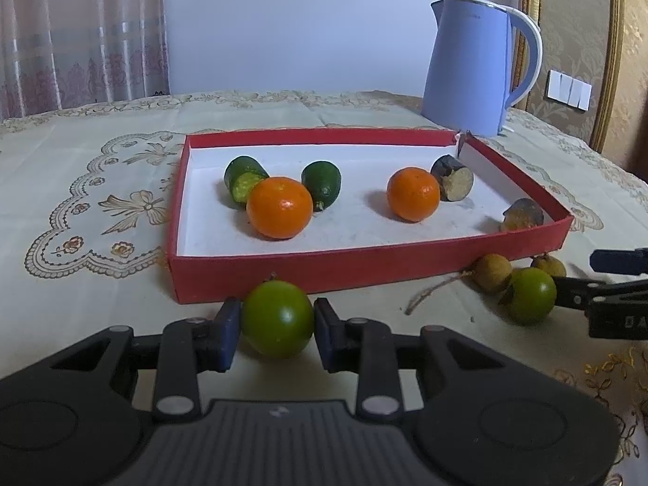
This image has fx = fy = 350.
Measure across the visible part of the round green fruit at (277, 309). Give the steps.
Physical span ≈ 3.3 cm
Opposite edges: (276, 358), (278, 280)
Span in the image = √((278 − 276)² + (358 − 280)²) = 78 px
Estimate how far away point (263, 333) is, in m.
0.13
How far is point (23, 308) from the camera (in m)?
0.17
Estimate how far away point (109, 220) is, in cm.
25.3
